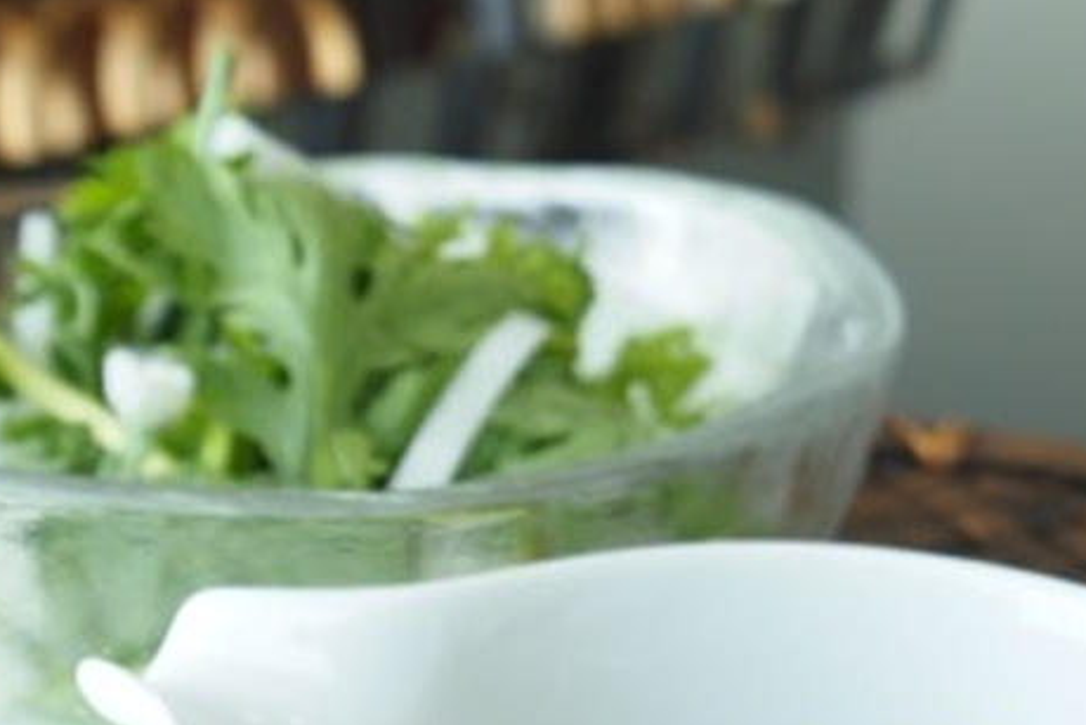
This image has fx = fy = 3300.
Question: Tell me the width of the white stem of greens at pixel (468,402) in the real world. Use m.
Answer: 0.008 metres.

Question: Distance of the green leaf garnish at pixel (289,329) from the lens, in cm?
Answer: 48.0 centimetres.

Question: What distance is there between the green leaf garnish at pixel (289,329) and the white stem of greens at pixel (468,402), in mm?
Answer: 28 millimetres.

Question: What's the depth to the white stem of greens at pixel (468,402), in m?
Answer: 0.480 metres.

